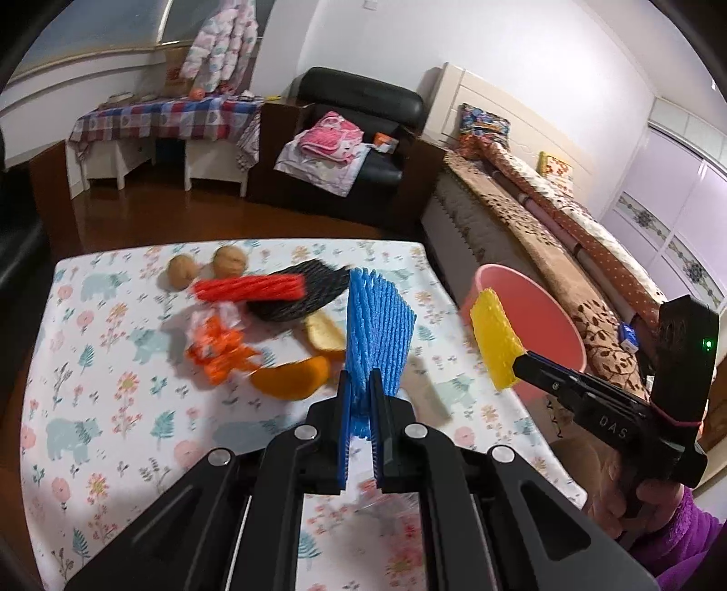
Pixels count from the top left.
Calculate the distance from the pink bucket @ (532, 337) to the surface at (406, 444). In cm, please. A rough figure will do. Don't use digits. Forty-seven centimetres
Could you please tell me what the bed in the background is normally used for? It is normally used for sleeping or resting on.
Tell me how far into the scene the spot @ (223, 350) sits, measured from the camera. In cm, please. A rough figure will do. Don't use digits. Eighteen centimetres
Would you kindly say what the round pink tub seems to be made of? Plastic
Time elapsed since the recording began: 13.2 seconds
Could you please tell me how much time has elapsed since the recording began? 13.2 seconds have elapsed since the recording began.
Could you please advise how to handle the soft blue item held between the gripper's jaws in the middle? Grip it gently but firmly so that it neither slips out nor gets stretched.
